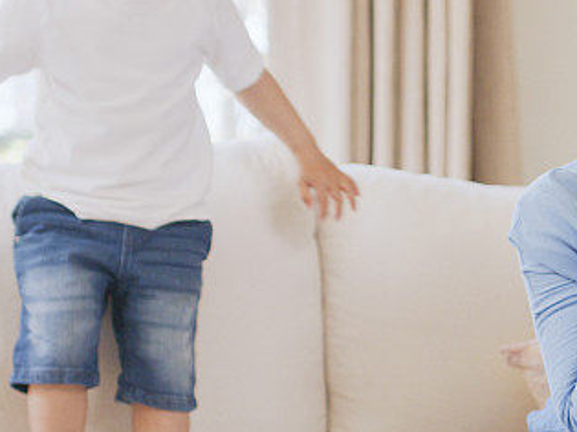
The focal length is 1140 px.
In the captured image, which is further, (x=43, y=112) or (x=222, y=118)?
(x=222, y=118)

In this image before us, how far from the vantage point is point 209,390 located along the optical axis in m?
1.75

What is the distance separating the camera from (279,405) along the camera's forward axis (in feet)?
5.78

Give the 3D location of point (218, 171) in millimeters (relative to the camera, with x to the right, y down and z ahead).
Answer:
(-110, -72, 1875)

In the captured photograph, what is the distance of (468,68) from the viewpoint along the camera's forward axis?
271 centimetres

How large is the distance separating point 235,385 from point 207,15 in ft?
1.85

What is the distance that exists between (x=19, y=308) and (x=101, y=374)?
0.51ft

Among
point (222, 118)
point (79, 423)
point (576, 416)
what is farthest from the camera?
point (222, 118)

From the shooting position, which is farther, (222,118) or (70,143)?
(222,118)

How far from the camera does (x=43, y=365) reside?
159 centimetres

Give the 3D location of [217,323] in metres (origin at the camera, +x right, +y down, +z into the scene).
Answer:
(-0.11, 0.16, 1.77)

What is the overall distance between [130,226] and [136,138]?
0.13 metres

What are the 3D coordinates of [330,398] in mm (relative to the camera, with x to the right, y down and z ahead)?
(67, 290, 1813)

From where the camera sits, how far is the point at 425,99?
2755 millimetres

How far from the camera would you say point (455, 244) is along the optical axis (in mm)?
1805

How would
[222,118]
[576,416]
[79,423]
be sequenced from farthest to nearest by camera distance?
[222,118]
[79,423]
[576,416]

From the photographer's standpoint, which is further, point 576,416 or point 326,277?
point 326,277

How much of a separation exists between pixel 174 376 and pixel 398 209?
1.52 ft

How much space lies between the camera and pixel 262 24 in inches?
119

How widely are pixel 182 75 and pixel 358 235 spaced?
1.20ft

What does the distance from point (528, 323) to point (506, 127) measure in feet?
3.53

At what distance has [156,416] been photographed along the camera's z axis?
1610mm

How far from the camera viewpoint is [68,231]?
1653mm
